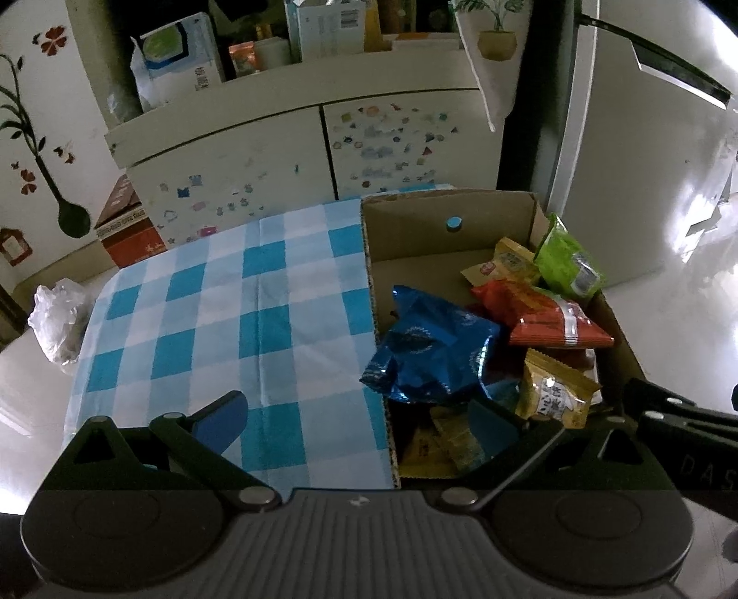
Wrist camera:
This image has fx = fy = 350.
Looking through the camera, the surface at column 537, row 369 is about 203 millimeters away.
The distance from the camera to the surface at column 272, row 250 is 406 millimeters.
In this image, the depth of the surface at column 401, row 463 is roughly 211 millimeters.
The surface at column 321, row 315 has a depth from the camera of 334 millimeters.
The estimated depth of the surface at column 459, row 230 from the camera is 338 millimeters.
Between the surface at column 272, row 250 and the surface at column 401, row 463, the distance is 295 millimeters.
Of the surface at column 349, row 153 and the surface at column 549, row 370, the camera is closer to the surface at column 549, row 370.
